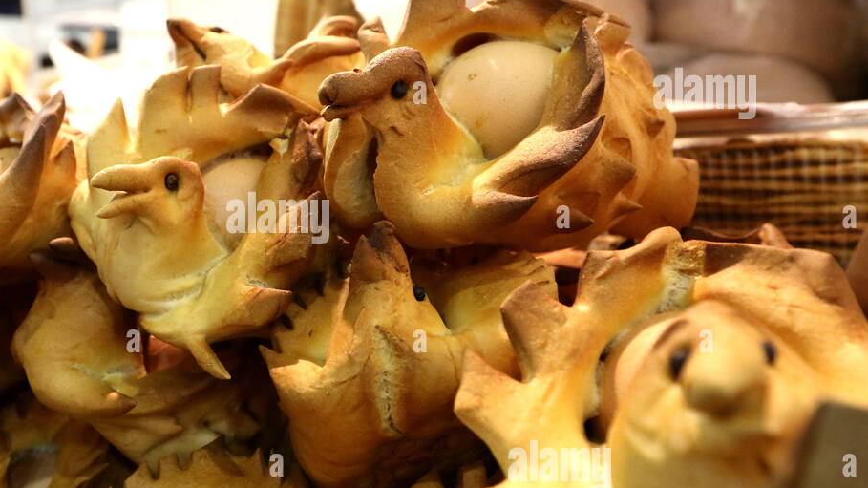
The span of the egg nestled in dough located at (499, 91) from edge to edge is 4.6 centimetres.
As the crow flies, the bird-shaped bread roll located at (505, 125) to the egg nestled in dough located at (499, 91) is 1.4 centimetres.
